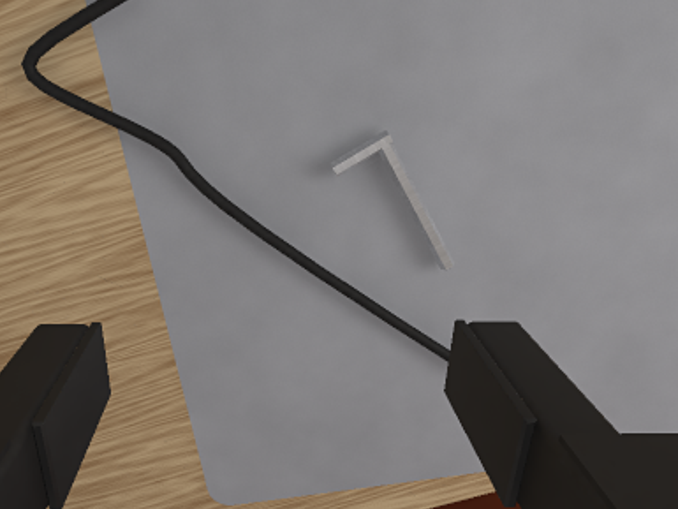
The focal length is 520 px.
Input: From this vantage point, how far off is the point at column 46, row 279, in metres?
Output: From the viewpoint of this photo, the point at column 46, row 279 is 0.243 meters away.
Input: Could you work out the distance between the point at column 94, row 180 and the point at column 46, row 279, in metres?
Output: Straight-line distance, the point at column 94, row 180 to the point at column 46, row 279: 0.059 meters.
Input: Seen from the camera, which is farther off, the point at column 546, row 178 or the point at column 666, row 360?
Output: Of the point at column 546, row 178 and the point at column 666, row 360, the more distant from the viewpoint is the point at column 666, row 360.
Input: I need the depth offset of the point at column 76, row 486 relative to the point at column 622, row 41, please. Measure in metres.
Output: Depth-wise, the point at column 76, row 486 exceeds the point at column 622, row 41 by 0.043 meters.
Input: How far does the point at column 94, row 180 lie from the point of view of this shot, in metres?
Output: Looking through the camera, the point at column 94, row 180 is about 0.230 meters away.
Input: Please tell me the depth of the point at column 418, row 76 as seen from the camera. Measure in metres.
Output: Seen from the camera, the point at column 418, row 76 lies at a depth of 0.237 meters.
Input: Please estimate how far the point at column 622, row 41 lies from the point at column 418, row 76. Measure in metres.
Output: The distance separating the point at column 622, row 41 and the point at column 418, row 76 is roughly 0.090 meters.
